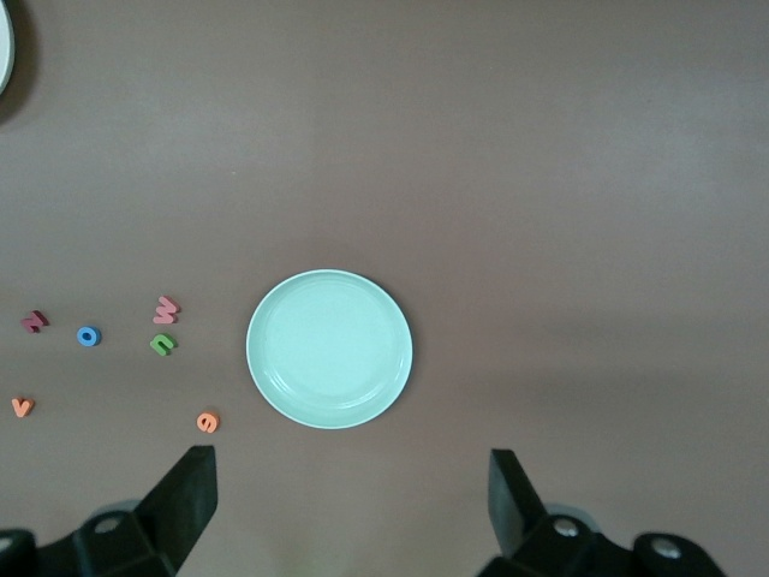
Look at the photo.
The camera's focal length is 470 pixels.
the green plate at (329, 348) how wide The green plate at (329, 348): about 19.9 centimeters.
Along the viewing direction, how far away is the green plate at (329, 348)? Roughly 57.6 centimeters from the viewpoint.
